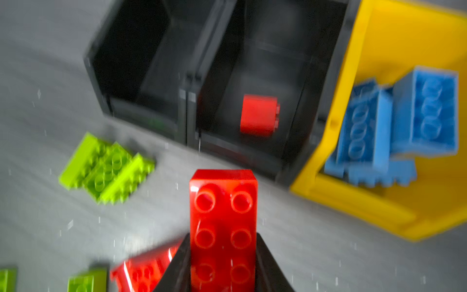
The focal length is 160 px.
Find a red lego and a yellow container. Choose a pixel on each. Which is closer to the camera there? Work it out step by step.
Red lego: pixel (222, 191), depth ≈ 7.3 cm
Yellow container: pixel (404, 34), depth ≈ 15.7 cm
Compare the depths: 7.3 < 15.7
Answer: red lego
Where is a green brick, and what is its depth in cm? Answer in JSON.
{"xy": [90, 151], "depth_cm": 20.2}
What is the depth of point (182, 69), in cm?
24.1
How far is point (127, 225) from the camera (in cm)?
21.5
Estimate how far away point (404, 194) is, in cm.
16.5
